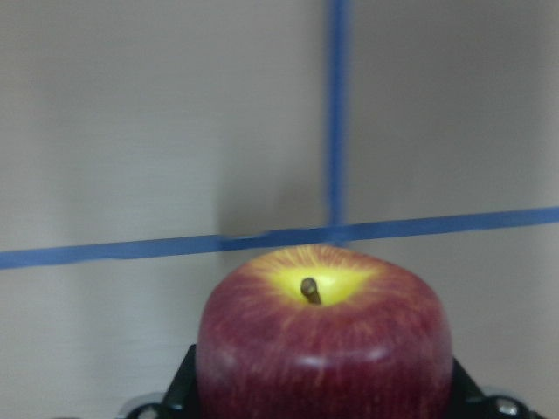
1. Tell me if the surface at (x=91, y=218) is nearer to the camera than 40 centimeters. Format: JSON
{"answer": true}
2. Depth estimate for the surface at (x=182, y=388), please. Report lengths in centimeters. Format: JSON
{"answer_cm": 11.9}
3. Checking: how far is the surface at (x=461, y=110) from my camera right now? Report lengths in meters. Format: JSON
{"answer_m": 0.233}
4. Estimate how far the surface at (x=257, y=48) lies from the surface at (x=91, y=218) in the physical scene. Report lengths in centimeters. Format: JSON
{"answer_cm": 13.0}
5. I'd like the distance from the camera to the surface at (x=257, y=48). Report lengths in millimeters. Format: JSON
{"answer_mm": 216}
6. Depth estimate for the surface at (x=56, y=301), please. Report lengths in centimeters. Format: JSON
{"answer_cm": 23.1}
